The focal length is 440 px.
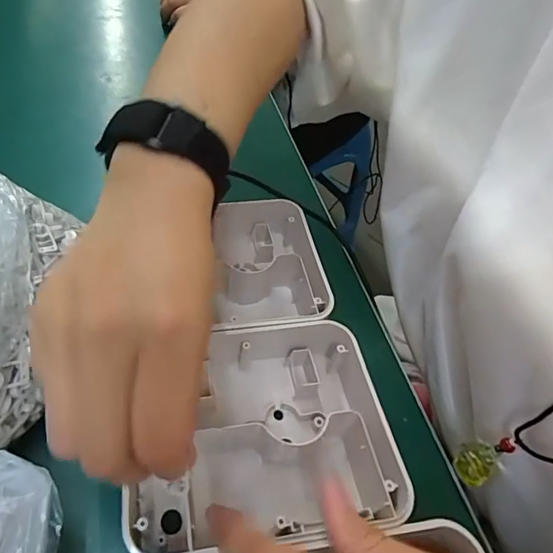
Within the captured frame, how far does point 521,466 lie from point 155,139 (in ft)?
0.709

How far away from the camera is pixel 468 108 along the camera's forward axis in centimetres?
22.9

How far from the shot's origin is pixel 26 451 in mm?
229

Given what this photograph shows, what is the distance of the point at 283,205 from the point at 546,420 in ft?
0.611

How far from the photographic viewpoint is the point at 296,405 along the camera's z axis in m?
0.273

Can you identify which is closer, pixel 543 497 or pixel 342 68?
pixel 543 497

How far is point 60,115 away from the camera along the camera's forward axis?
83.8 centimetres

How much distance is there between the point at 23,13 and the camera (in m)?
0.650

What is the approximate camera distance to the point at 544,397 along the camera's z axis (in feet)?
0.663

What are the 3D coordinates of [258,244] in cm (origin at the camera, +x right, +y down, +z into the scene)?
(-1.6, -2.7, 33.9)

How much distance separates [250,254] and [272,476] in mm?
151

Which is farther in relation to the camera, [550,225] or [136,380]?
[550,225]

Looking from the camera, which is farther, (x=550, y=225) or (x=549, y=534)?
(x=549, y=534)

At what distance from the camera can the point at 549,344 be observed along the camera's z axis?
0.194m

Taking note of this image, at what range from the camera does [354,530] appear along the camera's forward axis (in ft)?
0.583

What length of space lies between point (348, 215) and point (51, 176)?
2.433 feet

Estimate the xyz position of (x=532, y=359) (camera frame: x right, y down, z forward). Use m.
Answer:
(0.101, 0.030, 0.203)

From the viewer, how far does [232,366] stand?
28.0 centimetres

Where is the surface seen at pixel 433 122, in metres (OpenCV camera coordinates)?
(0.082, -0.085, 0.240)

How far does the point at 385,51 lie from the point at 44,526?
0.274 metres

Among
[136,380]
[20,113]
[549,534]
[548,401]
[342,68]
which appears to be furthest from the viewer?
[20,113]

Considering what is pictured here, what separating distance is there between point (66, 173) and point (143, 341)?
0.947 m

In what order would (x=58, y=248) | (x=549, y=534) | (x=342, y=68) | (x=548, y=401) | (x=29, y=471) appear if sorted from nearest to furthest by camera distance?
(x=29, y=471), (x=548, y=401), (x=549, y=534), (x=58, y=248), (x=342, y=68)
